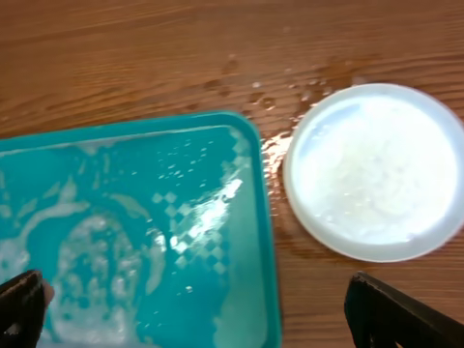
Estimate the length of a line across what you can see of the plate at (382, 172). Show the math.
Real size ~ 19.0 cm
Edges: (354, 258), (410, 89)
Apparent size = sqrt((410 - 354)**2 + (258 - 89)**2) = 178 px
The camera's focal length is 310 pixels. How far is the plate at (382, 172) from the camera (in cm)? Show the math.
Depth = focal length * real size / apparent size = 310 * 19.0 / 178 = 33.1 cm
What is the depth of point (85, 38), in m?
0.445
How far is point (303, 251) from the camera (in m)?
0.353
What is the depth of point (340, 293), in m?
0.340
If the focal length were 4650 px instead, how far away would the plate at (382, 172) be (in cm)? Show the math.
Depth = focal length * real size / apparent size = 4650 * 19.0 / 178 = 496.3 cm
